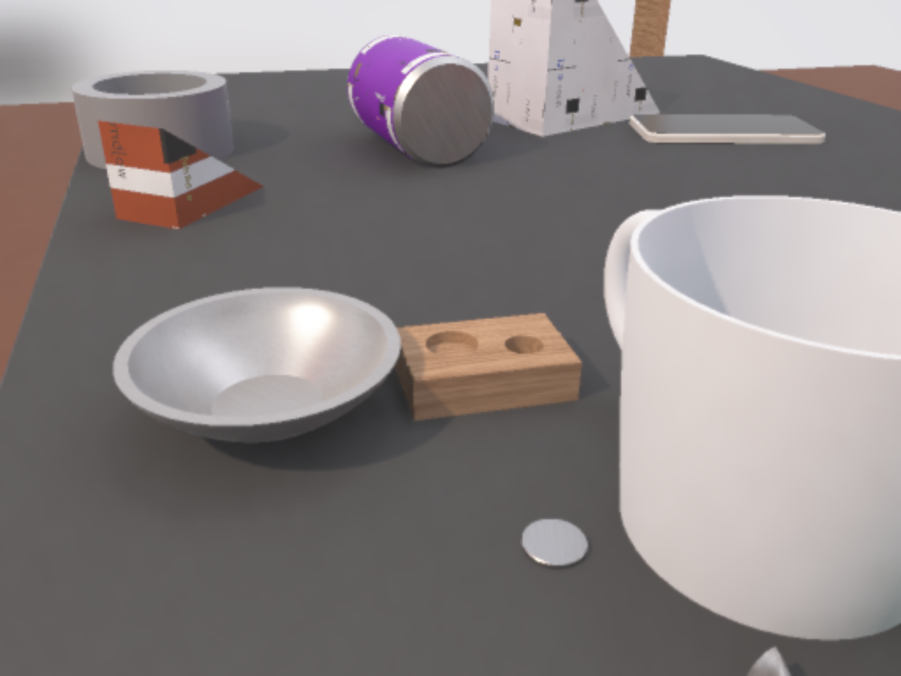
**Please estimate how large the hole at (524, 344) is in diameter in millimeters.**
About 15 millimeters

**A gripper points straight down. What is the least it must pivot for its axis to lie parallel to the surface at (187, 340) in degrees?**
About 44 degrees

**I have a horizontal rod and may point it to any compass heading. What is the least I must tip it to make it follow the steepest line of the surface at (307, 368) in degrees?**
About 35 degrees

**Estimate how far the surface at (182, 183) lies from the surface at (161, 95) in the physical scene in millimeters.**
About 119 millimeters

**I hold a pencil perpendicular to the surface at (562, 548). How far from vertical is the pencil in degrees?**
About 0 degrees

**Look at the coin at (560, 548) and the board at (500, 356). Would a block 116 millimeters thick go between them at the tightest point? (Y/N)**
N

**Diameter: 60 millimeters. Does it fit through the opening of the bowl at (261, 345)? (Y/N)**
Y

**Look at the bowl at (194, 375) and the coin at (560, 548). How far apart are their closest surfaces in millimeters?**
About 64 millimeters

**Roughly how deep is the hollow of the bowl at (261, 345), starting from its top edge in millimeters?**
About 23 millimeters

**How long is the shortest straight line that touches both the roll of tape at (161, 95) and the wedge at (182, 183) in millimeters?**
About 29 millimeters

